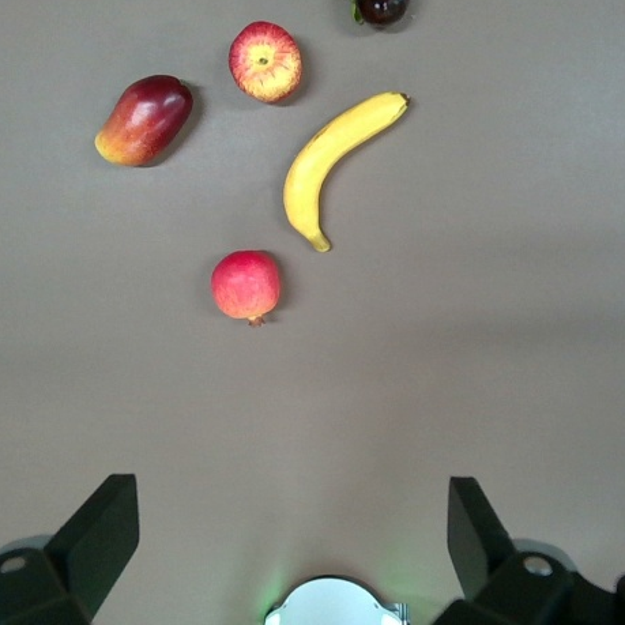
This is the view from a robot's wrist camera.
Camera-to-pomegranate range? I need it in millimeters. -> 574
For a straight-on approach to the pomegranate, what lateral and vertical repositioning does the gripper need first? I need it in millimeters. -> left 79 and up 51
